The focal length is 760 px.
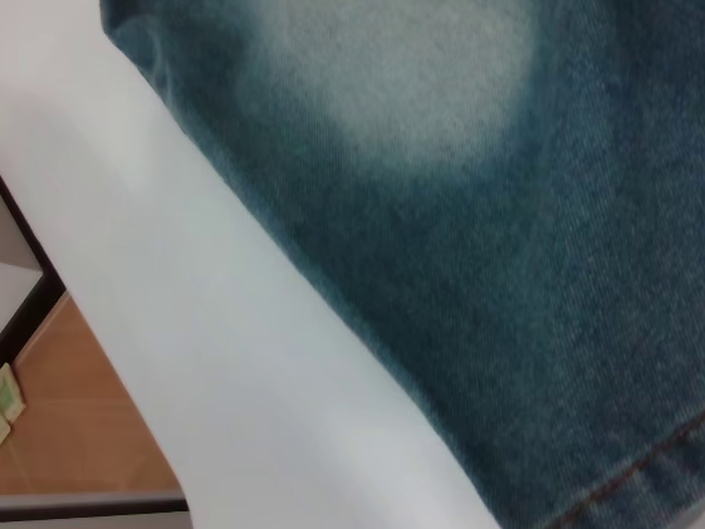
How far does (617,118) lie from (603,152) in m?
0.01

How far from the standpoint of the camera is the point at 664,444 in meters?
0.19

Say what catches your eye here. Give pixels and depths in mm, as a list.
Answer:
- shorts (651, 469): 193 mm

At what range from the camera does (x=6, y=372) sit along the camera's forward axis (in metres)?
1.60

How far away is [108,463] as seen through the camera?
1400 mm

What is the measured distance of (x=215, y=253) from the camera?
0.30 meters

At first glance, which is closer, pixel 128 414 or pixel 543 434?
pixel 543 434

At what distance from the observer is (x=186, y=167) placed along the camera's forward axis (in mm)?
314

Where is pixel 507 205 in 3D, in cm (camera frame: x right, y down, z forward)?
(4.8, -1.8, 23.6)

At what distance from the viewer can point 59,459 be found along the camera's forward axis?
4.822ft

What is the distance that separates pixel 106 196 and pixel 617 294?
0.738ft

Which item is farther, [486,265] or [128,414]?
[128,414]

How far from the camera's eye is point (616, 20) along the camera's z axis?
226 mm

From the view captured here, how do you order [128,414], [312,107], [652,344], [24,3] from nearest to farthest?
[652,344]
[312,107]
[24,3]
[128,414]

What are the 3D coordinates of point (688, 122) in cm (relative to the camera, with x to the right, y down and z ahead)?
(9.3, -4.0, 21.2)

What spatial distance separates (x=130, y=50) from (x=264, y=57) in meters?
0.07

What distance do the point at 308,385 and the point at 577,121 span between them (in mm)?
122

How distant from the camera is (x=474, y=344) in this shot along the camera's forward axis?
0.751ft
